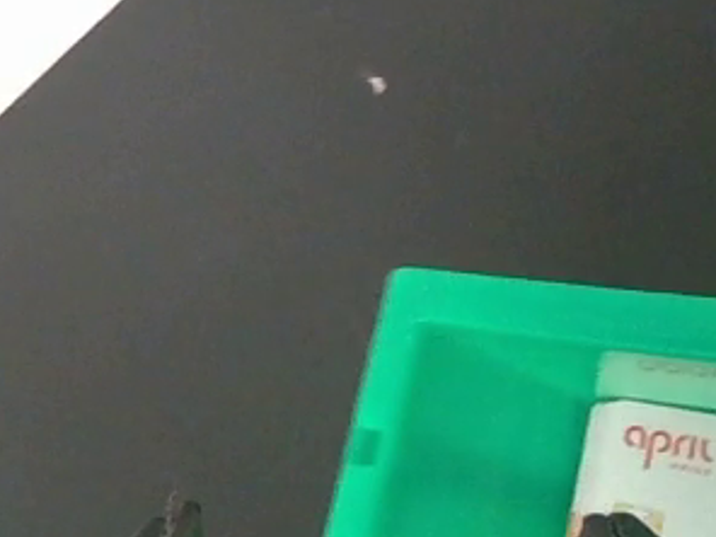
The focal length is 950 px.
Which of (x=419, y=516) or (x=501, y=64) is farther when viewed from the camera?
(x=501, y=64)

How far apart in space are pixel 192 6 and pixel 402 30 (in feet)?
0.40

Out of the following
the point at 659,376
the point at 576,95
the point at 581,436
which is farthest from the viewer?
the point at 576,95

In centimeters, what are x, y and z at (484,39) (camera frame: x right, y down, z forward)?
(4.0, -7.1, 29.3)

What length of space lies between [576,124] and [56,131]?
26.3 centimetres

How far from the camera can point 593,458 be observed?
0.21 m

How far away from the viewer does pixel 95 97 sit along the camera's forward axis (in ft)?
1.38

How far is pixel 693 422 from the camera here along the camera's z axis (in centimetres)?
20.2

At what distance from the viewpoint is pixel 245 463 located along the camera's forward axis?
0.983ft

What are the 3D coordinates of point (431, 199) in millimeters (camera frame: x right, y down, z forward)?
(22, -21, 286)

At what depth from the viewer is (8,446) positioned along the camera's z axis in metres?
0.38

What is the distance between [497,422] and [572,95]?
0.369 ft

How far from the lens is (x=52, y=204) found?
1.363 feet

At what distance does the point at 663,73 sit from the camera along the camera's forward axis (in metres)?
0.25

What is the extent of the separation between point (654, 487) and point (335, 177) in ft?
0.50

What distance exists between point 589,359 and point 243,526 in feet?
0.51

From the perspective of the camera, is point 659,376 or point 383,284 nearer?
point 659,376

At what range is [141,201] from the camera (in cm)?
37.7

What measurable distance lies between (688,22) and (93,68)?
278 millimetres

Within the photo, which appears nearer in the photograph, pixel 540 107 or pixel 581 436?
pixel 581 436

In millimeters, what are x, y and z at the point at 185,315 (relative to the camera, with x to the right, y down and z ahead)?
(-61, 17, 339)

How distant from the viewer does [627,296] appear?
0.15 metres

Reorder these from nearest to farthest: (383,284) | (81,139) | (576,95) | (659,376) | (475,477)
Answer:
(659,376) → (475,477) → (576,95) → (383,284) → (81,139)
